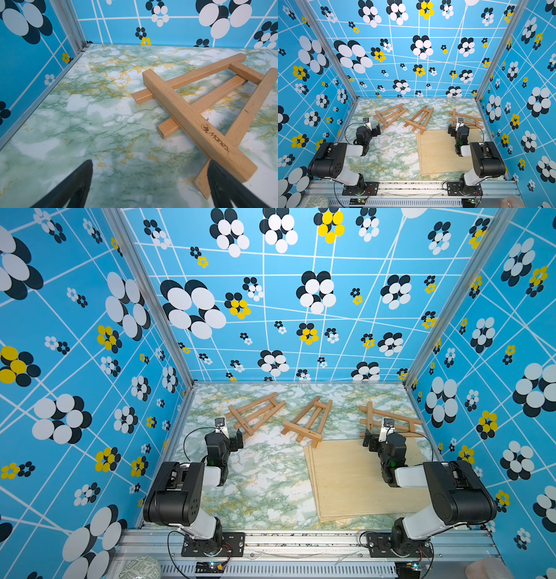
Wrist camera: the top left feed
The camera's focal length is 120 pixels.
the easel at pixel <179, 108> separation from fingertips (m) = 0.10
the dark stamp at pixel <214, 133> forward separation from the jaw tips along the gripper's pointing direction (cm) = 5
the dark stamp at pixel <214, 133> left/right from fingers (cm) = right by 8
